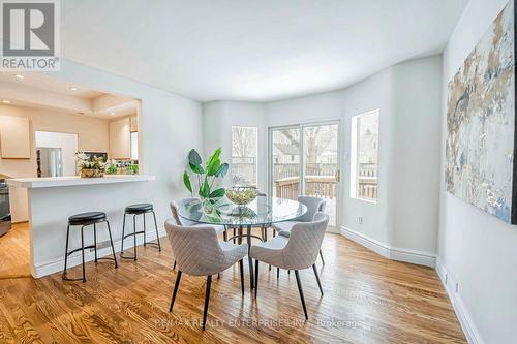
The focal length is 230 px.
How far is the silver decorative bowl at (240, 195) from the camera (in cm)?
257.4
